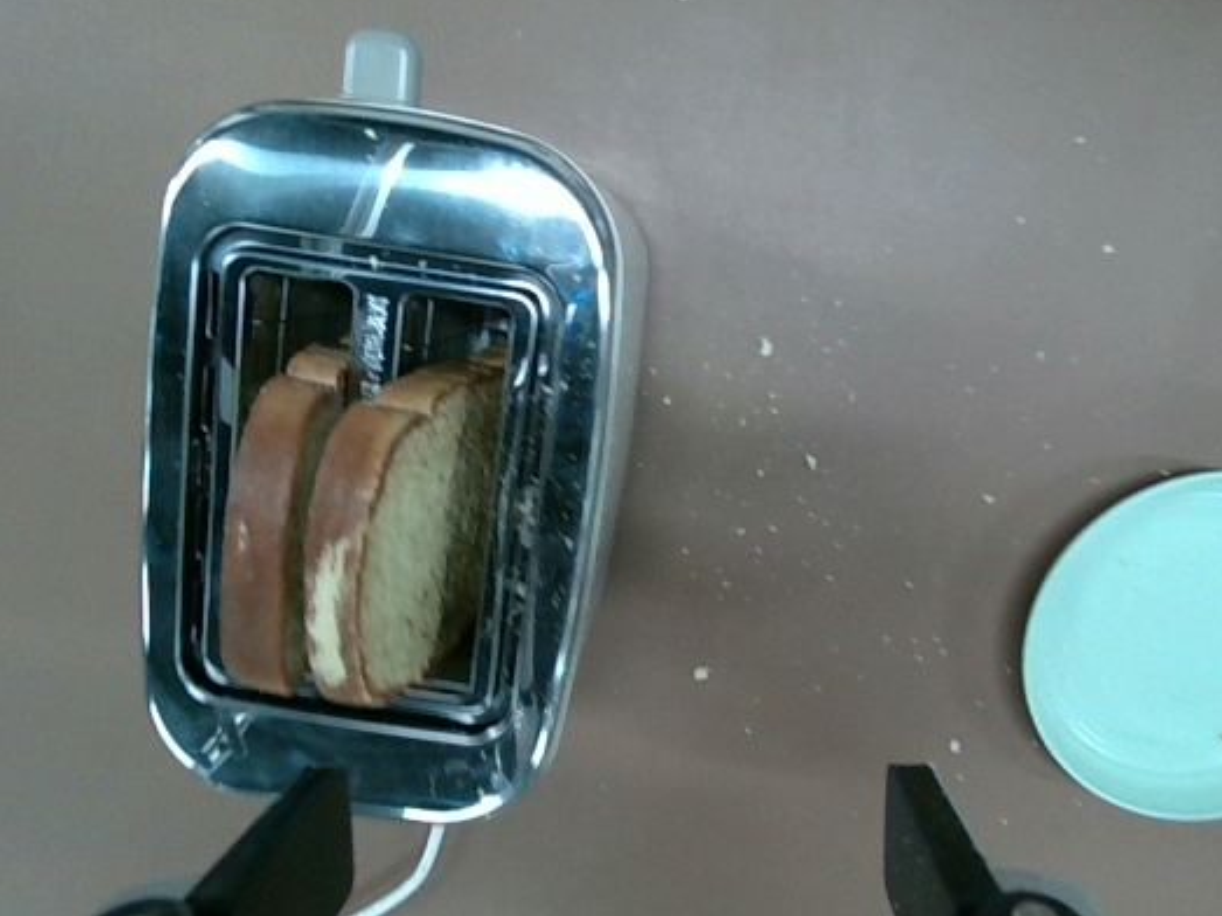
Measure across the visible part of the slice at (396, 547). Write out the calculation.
True size ≈ 10.6 cm
Endpoints: (380, 705), (415, 373)
Size in the image = √((415 − 380)² + (705 − 373)²) = 334 px
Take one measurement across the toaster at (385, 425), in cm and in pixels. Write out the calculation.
True size ≈ 23.0 cm
Endpoints: (350, 777), (418, 110)
Size in the image = √((418 − 350)² + (777 − 110)²) = 670 px
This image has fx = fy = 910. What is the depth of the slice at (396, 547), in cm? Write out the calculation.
Depth = focal length × true size ÷ size in the image = 910 × 10.6 ÷ 334 = 28.9 cm
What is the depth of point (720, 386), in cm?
47.7
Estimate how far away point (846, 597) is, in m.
0.499
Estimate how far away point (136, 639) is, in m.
0.509
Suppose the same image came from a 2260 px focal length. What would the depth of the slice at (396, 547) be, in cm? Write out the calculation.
Depth = focal length × true size ÷ size in the image = 2260 × 10.6 ÷ 334 = 71.7 cm
